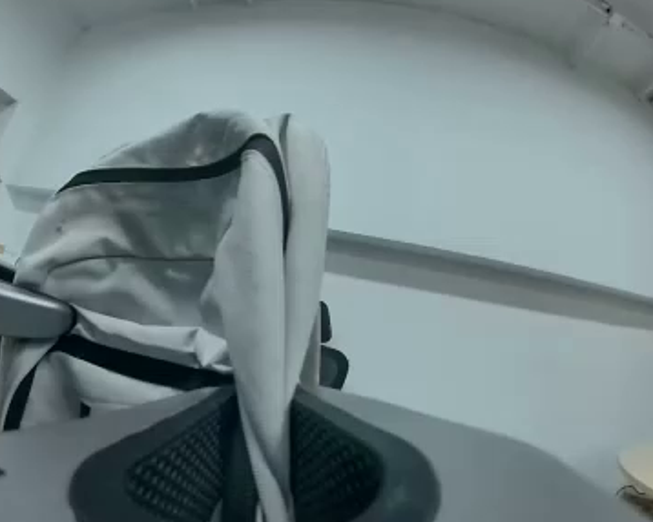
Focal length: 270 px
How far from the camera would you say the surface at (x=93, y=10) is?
~1067mm
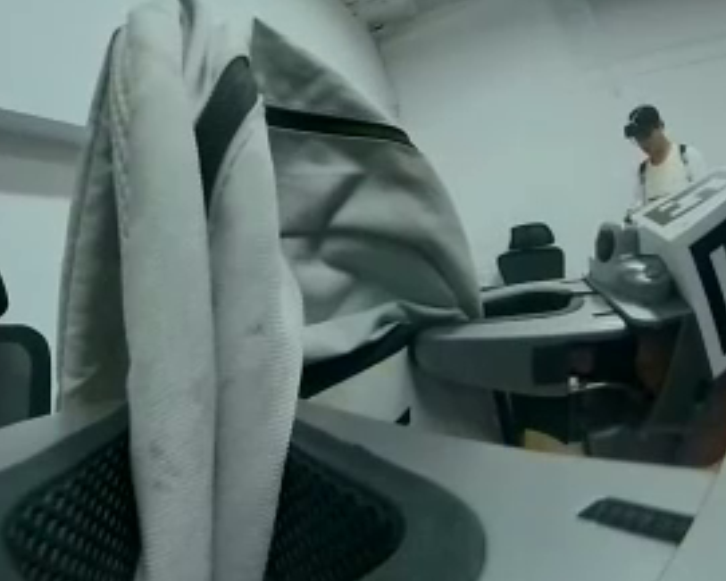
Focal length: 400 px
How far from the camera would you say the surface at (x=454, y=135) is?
~3054mm
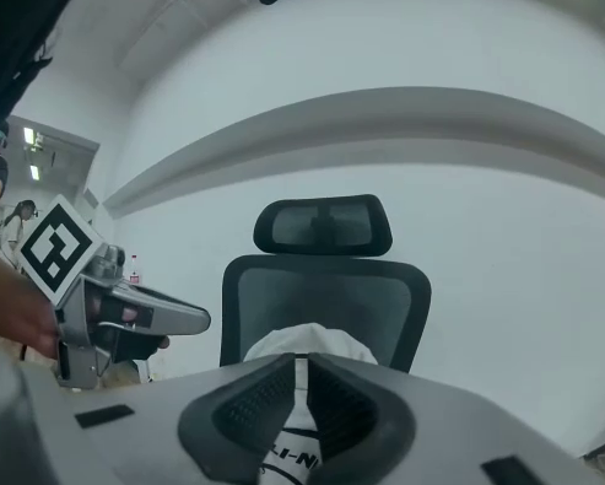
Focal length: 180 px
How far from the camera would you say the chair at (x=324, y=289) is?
~438mm
